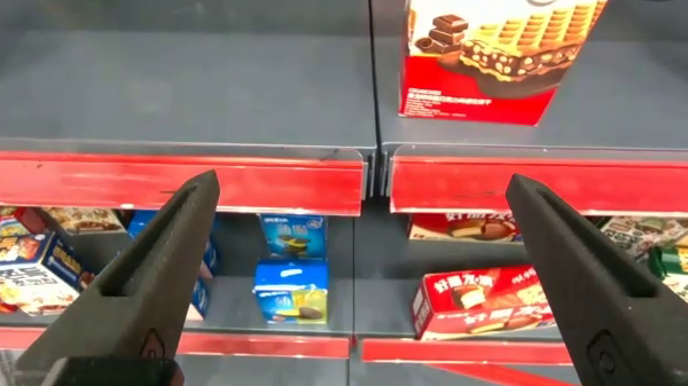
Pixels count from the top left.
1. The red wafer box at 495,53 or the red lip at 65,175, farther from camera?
The red lip is farther.
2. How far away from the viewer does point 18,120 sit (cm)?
It's about 26.9 cm away.
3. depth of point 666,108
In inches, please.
Its depth is about 10.7 in.
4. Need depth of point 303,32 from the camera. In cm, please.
Approximately 33.3 cm.
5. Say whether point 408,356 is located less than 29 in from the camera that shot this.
Yes
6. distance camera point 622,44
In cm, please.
32.0 cm or so.
